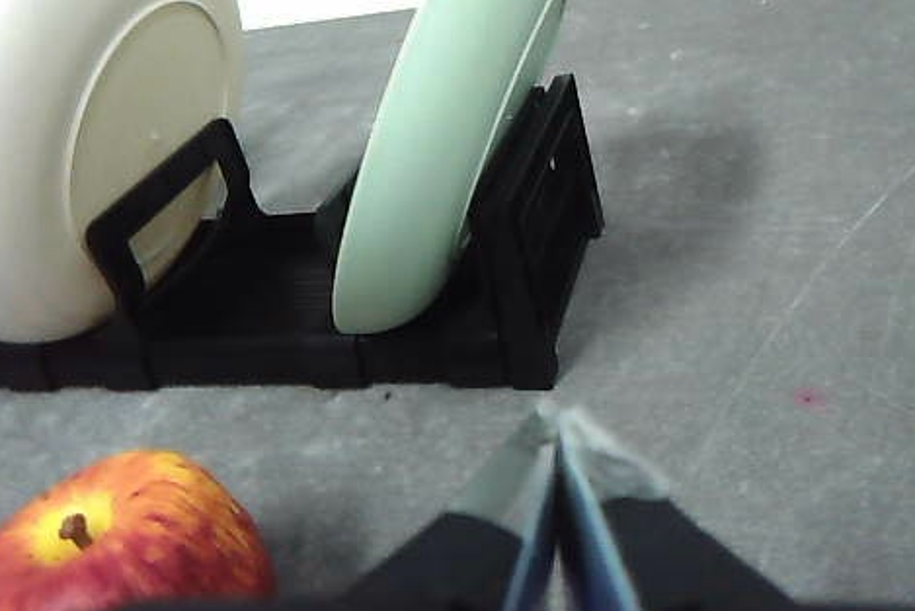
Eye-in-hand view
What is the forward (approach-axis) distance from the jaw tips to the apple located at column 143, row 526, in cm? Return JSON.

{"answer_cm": 6.5}

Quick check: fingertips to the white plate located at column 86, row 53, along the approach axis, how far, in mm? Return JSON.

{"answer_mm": 204}

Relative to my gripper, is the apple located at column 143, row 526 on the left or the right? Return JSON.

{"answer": "left"}

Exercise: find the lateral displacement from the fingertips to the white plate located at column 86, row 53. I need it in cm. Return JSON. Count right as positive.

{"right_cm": -16.7}

